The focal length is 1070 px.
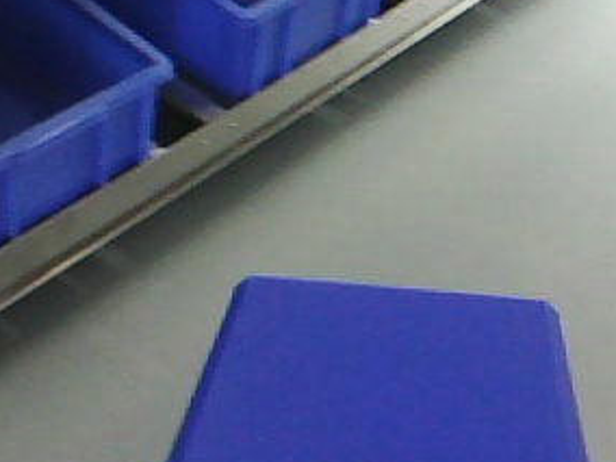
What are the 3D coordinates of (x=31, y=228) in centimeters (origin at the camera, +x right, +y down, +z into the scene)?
(-32.0, -0.1, 127.8)

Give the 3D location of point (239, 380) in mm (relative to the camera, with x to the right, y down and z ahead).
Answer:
(-9, 19, 135)

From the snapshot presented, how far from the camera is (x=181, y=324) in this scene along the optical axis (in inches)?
58.80

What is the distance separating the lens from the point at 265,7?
143.1 cm

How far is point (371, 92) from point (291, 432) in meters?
1.838

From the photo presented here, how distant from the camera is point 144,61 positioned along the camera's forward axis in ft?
4.294

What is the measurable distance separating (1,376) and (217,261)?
1.147 ft

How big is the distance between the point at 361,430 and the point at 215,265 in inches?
57.78

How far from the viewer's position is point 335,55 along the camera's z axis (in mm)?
1655

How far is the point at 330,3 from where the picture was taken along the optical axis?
1.563 m

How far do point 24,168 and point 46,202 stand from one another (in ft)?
0.284

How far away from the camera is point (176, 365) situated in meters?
1.434

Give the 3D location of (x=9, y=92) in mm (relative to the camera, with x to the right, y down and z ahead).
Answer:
(-381, -177, 1426)

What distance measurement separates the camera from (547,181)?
1.755 m

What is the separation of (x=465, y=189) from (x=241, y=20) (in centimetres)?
51.4

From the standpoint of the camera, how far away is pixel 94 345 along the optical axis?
4.787ft

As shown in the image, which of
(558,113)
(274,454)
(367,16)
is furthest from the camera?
(558,113)

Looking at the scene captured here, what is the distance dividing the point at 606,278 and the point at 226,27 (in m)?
0.663

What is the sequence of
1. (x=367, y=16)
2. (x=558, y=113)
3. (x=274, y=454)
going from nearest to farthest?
(x=274, y=454) → (x=367, y=16) → (x=558, y=113)

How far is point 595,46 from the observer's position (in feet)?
6.804

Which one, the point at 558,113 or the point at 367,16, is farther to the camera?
the point at 558,113

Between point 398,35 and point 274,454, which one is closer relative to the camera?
point 274,454

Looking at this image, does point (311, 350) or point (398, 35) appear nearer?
point (311, 350)
